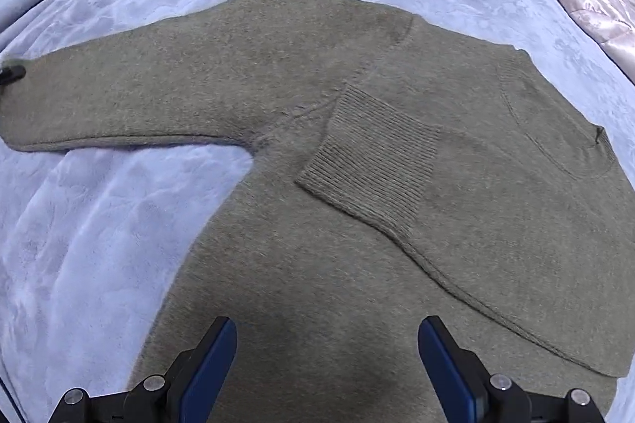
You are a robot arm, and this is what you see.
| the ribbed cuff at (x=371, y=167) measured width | 7.1 cm |
